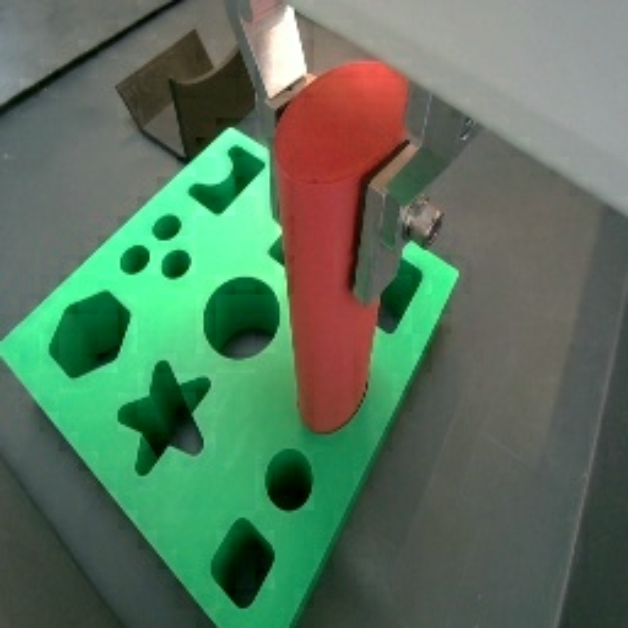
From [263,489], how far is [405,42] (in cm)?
18.3

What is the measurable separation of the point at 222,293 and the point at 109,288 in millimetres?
80

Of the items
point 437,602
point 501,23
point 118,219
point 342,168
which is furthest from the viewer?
point 118,219

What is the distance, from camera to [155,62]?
1.429 feet

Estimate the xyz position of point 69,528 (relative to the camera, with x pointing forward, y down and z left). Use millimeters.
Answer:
(247, 103, 154)

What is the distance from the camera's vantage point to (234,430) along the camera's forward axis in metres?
0.227

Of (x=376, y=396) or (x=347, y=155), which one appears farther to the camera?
(x=376, y=396)

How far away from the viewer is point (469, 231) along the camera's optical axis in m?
0.371

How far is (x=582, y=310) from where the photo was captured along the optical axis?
331 mm

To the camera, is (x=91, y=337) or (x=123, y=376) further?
(x=91, y=337)

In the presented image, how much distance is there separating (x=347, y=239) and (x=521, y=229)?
0.319 m

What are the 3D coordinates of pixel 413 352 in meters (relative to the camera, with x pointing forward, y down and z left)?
(0.252, 0.017, -0.070)

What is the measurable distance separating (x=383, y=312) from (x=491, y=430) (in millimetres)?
106

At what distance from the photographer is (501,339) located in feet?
1.037

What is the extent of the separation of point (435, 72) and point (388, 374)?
186 mm

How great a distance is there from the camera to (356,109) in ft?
0.408

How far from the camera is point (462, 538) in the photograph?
0.248 meters

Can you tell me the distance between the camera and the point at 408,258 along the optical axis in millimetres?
289

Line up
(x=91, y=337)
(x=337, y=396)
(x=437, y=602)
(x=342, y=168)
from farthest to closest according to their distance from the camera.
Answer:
1. (x=91, y=337)
2. (x=437, y=602)
3. (x=337, y=396)
4. (x=342, y=168)

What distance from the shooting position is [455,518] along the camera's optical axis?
253 mm

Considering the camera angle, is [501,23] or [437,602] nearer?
[501,23]

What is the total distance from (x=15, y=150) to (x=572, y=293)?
0.576 m

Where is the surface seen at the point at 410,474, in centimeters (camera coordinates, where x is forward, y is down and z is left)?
(26.6, 8.2, -7.3)
